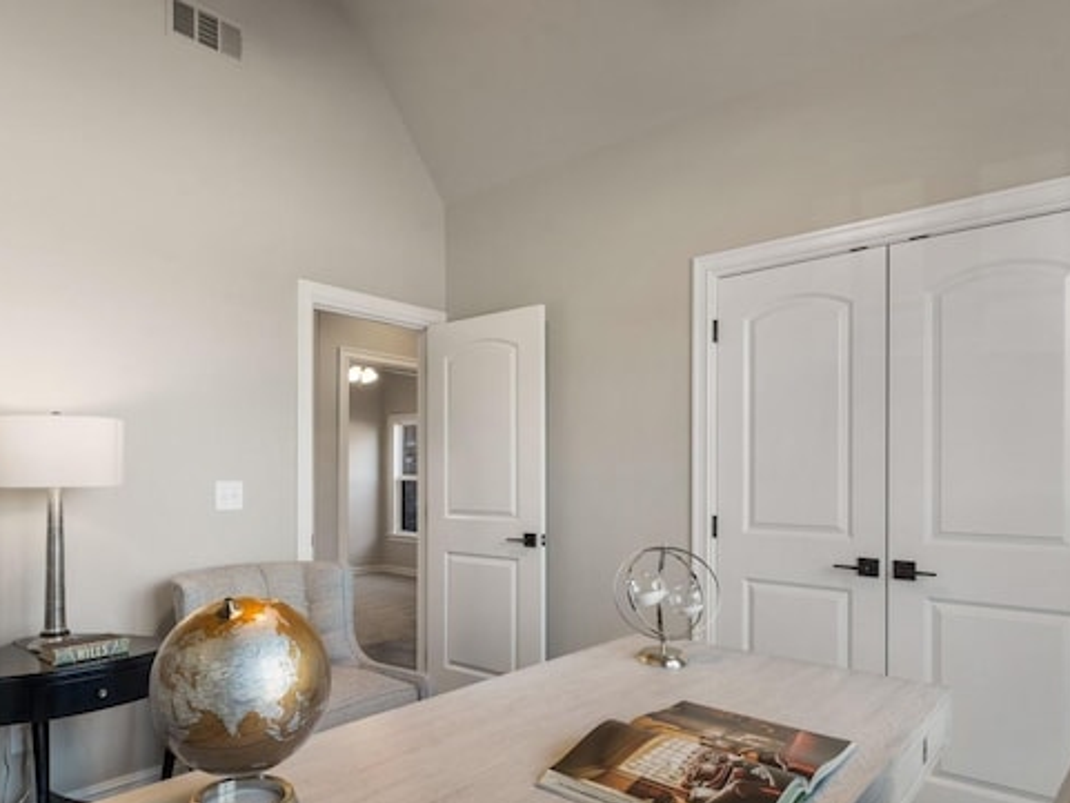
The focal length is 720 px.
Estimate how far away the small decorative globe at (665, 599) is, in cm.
176.2
